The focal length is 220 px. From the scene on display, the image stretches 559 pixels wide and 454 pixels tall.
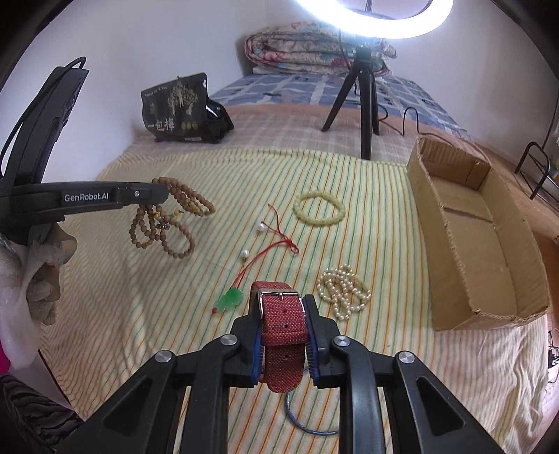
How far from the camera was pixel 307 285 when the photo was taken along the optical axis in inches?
7.76

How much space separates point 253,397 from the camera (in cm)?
14.3

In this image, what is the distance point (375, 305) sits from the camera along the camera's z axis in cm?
18.0

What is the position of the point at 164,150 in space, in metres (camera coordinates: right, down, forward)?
(-0.258, -0.203, 0.390)

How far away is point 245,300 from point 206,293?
0.041 metres

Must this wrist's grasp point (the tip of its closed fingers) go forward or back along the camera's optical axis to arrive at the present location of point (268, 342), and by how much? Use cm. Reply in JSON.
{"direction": "back", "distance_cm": 4.5}

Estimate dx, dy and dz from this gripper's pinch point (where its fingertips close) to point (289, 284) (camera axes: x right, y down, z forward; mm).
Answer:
(7, 2, 70)

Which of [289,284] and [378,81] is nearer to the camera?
[289,284]

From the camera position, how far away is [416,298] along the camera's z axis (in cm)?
17.8

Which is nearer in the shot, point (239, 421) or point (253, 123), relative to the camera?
point (239, 421)

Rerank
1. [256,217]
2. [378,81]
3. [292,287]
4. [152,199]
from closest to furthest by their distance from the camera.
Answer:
[152,199]
[292,287]
[256,217]
[378,81]

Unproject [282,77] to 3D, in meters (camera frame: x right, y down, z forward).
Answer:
(0.005, -0.767, 0.778)

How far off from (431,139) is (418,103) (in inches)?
25.13

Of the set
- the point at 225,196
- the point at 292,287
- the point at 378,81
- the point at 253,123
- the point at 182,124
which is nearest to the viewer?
the point at 292,287

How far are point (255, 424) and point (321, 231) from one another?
7.99 inches

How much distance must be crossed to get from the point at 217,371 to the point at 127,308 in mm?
207

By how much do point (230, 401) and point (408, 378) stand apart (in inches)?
6.00

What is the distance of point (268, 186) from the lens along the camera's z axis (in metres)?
0.281

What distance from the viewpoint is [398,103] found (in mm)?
561

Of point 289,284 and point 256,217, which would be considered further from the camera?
point 256,217

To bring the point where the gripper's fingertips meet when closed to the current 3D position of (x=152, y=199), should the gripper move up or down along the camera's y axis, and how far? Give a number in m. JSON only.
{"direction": "up", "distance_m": 0.075}

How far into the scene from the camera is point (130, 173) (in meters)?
0.348

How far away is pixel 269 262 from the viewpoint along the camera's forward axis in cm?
21.4

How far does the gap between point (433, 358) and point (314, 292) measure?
0.136 metres

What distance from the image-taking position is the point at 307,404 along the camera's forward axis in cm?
13.7

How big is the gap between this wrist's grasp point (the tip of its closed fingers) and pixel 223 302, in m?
0.085

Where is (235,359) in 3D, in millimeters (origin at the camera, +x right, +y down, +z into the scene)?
(-17, 42, 68)
